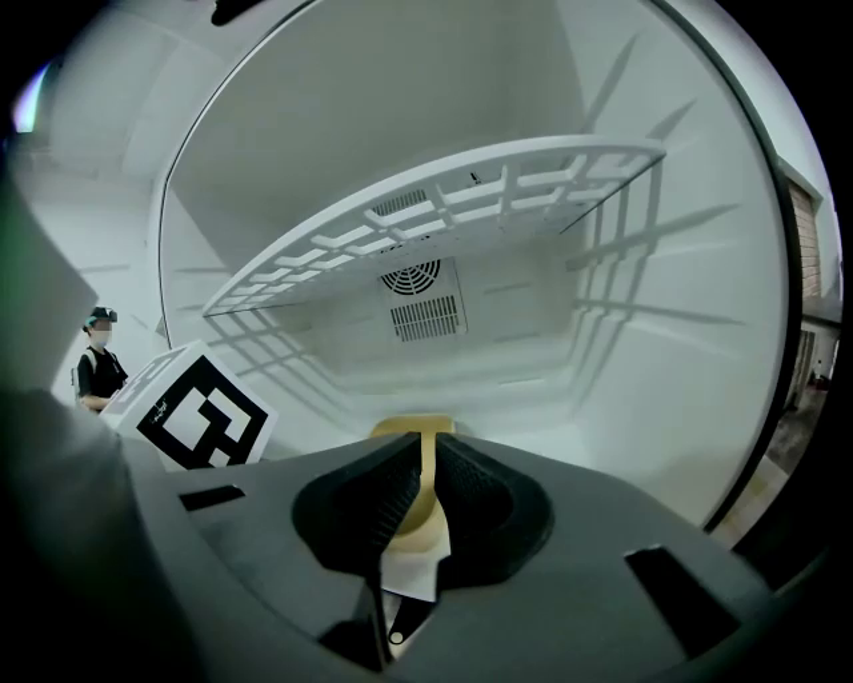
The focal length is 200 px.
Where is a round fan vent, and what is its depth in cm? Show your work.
Pixel: (409, 280)
Edges: (388, 287), (438, 273)
Apparent span = sqrt((438 - 388)^2 + (287 - 273)^2) = 52 px
True span ≈ 7.0 cm
Depth = focal length * true span / apparent span = 200 * 7.0 / 52 = 26.9 cm
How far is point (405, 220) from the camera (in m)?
0.10
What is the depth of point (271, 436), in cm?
20.1
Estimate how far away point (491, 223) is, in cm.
13.3
